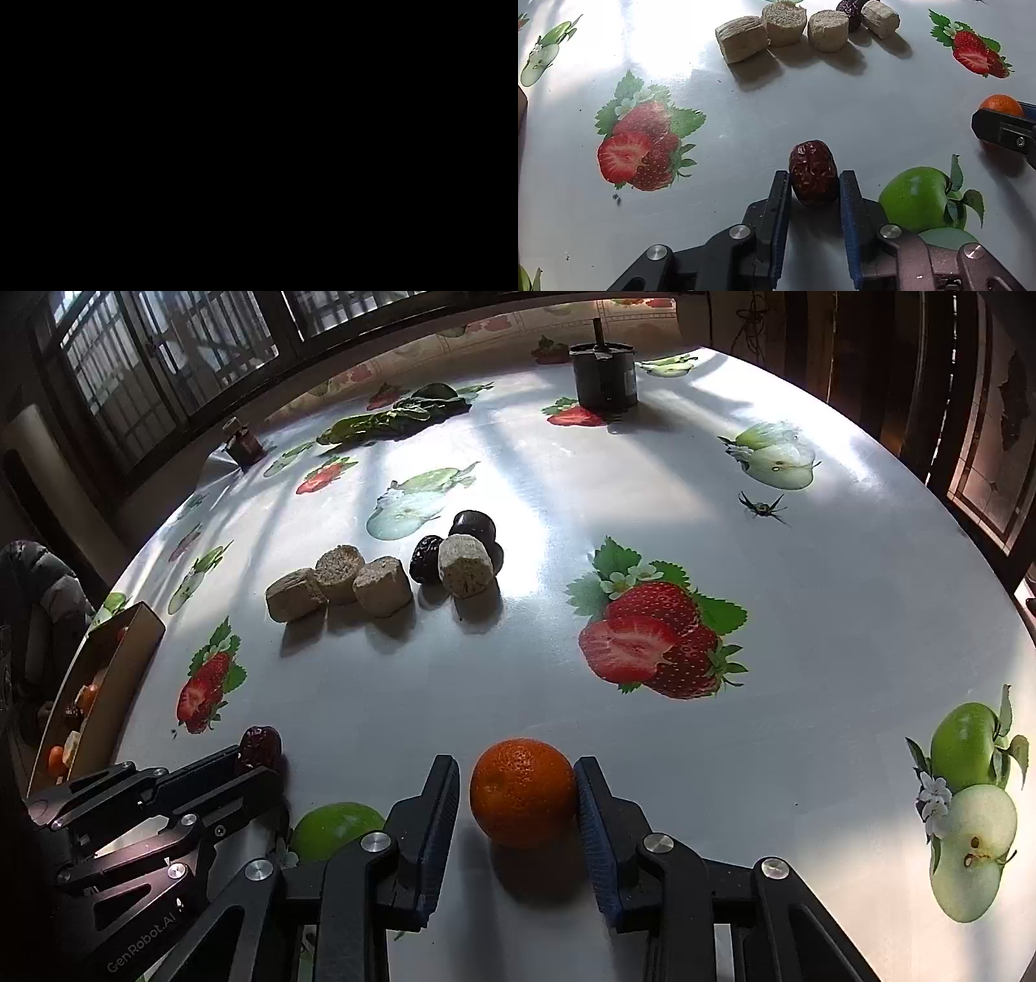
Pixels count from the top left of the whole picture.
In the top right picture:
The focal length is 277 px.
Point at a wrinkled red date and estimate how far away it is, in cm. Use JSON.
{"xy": [814, 171], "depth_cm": 11.8}
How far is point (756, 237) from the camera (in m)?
0.077
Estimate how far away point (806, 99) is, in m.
0.165
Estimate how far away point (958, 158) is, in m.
0.148
